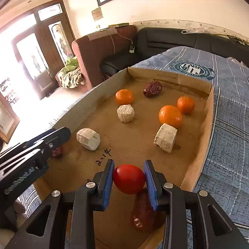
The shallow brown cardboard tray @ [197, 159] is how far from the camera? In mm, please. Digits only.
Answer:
109
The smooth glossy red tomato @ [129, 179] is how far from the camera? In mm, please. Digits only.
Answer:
94
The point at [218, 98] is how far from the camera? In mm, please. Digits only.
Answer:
186
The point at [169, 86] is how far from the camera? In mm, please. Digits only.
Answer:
235
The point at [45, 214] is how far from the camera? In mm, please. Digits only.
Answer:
42
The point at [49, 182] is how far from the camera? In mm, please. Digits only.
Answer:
141
